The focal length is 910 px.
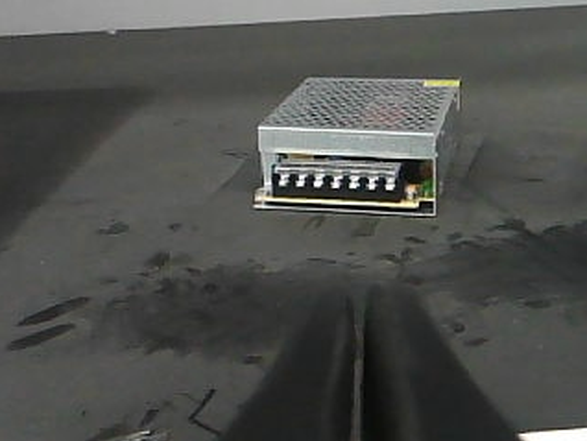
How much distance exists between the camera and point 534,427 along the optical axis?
300 mm

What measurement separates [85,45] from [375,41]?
28.5 centimetres

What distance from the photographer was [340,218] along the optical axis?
466 mm

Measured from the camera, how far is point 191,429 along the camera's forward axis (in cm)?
31.5

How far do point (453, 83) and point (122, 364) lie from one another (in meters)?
0.281

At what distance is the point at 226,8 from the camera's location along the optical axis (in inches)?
37.59

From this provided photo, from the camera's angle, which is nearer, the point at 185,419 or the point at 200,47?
the point at 185,419

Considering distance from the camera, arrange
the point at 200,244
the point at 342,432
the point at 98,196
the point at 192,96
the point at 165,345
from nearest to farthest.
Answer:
1. the point at 342,432
2. the point at 165,345
3. the point at 200,244
4. the point at 98,196
5. the point at 192,96

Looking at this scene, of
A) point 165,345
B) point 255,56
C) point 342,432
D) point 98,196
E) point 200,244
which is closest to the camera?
point 342,432

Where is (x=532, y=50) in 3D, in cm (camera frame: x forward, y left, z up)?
(77.6, -20.9, 14.8)

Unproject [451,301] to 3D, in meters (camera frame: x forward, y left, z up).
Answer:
(0.380, -0.066, -0.034)

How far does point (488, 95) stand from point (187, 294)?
341 millimetres

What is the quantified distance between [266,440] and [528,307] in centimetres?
30.4

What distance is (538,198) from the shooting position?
47.3cm

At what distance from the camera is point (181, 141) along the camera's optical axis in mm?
603

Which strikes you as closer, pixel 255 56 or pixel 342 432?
pixel 342 432

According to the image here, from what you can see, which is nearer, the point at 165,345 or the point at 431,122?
the point at 165,345

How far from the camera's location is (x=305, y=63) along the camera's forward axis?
0.781 meters

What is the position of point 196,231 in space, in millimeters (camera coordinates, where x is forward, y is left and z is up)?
(464, 48, -5)

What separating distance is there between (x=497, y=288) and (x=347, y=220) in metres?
0.100

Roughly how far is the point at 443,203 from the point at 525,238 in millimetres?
57

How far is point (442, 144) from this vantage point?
475 mm

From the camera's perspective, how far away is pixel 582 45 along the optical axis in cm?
78.0
